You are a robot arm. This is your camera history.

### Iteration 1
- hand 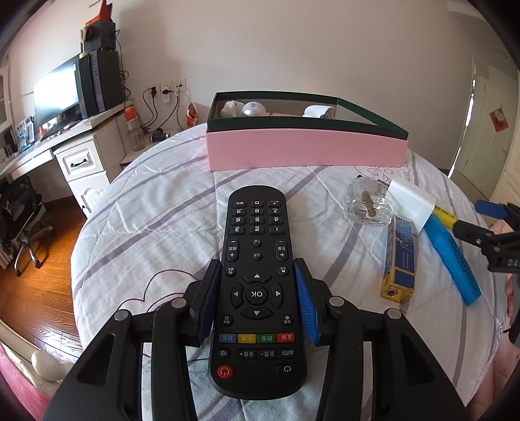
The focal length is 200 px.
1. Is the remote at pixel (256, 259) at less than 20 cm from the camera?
yes
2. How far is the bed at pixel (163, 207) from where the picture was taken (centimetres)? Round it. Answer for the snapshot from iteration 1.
That's 16 cm.

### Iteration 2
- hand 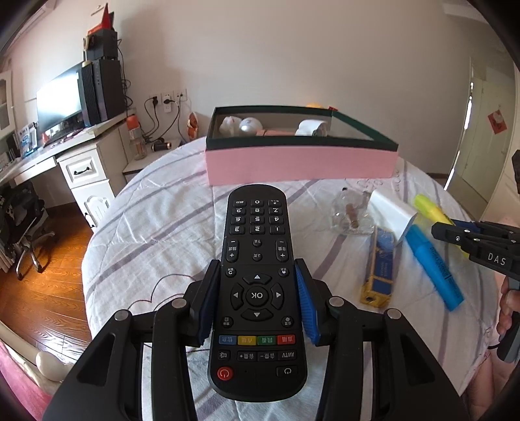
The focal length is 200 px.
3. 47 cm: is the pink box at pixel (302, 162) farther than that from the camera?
no

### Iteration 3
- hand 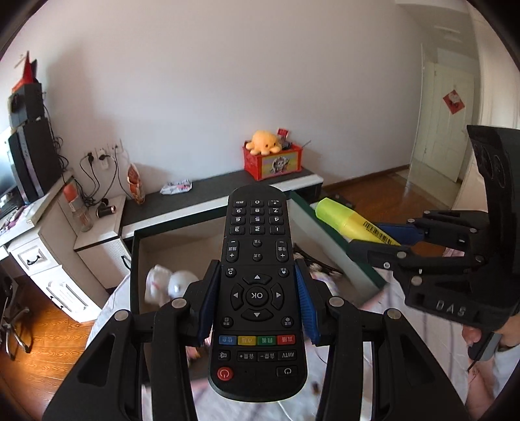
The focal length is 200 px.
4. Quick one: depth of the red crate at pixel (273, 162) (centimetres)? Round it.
I'd say 116 cm.
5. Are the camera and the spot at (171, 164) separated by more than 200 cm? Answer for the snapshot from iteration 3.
no
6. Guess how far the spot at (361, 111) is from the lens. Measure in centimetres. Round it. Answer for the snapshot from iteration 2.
Maybe 131 cm.
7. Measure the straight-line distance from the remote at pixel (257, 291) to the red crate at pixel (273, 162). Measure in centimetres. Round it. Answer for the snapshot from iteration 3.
~112 cm
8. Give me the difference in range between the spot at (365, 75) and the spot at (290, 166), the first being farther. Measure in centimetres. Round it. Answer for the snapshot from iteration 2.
Looks like 88 cm.
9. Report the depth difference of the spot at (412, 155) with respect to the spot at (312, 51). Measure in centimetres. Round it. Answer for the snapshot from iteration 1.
Depth difference is -69 cm.
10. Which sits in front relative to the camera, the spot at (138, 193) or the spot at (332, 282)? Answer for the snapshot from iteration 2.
The spot at (332, 282) is nearer.
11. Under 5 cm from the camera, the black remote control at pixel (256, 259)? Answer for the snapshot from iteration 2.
no
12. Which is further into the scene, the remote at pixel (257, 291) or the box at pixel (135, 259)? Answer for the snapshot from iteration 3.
the box
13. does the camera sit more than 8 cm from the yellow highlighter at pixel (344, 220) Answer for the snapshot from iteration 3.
yes
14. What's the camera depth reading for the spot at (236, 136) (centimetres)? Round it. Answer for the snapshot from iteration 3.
About 119 cm.
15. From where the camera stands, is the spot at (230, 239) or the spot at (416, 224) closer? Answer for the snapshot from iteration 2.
Going with the spot at (230, 239).
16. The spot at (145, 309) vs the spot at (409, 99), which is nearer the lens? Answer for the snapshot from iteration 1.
The nearer one is the spot at (145, 309).
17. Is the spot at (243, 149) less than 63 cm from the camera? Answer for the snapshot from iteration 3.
no
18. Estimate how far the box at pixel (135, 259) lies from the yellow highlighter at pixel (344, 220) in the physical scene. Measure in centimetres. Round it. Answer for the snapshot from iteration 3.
Somewhere around 26 cm.
